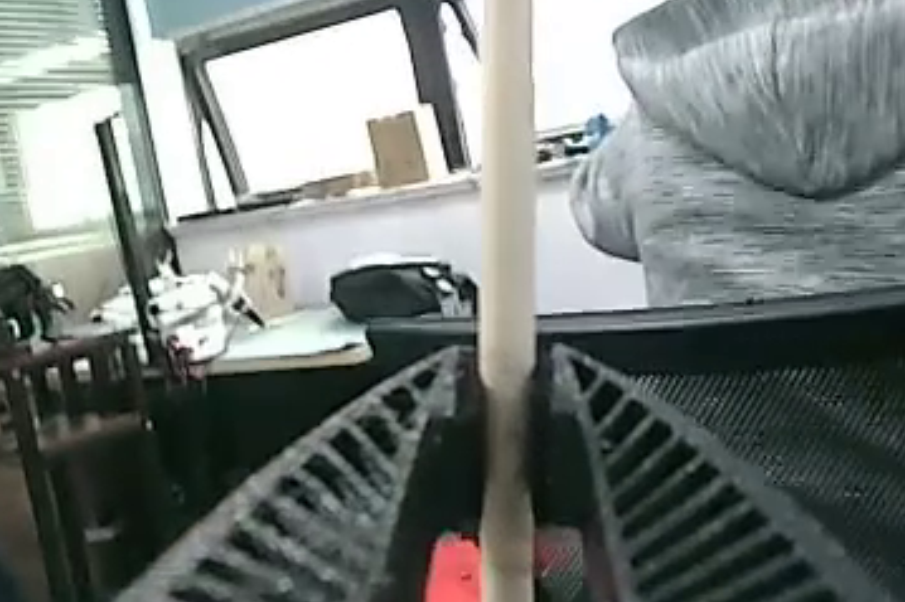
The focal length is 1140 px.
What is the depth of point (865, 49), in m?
0.755
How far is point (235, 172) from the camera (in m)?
3.064
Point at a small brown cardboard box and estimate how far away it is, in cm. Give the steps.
Position in the image: (409, 154)
Edges: (398, 113), (414, 182)
Size in pixels = sqrt((414 - 398)**2 + (182 - 113)**2) = 71 px
Actual size ~ 16.5 cm
Distance = focal length * actual size / size in pixels = 1140 * 16.5 / 71 = 264.9 cm
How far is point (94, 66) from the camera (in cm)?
309.7
